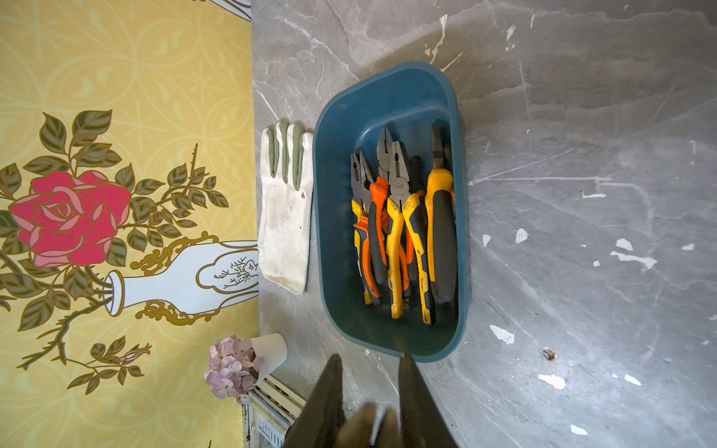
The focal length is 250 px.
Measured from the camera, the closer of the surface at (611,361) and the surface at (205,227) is the surface at (611,361).
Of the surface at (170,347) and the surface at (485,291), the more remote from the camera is the surface at (170,347).
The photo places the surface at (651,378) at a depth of 182 millimeters.
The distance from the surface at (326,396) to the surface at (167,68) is 565 millimeters.
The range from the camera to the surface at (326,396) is 72 millimeters.
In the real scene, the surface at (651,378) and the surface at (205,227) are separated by 603 millimeters, point to point.
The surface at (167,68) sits 427 millimeters from the camera.
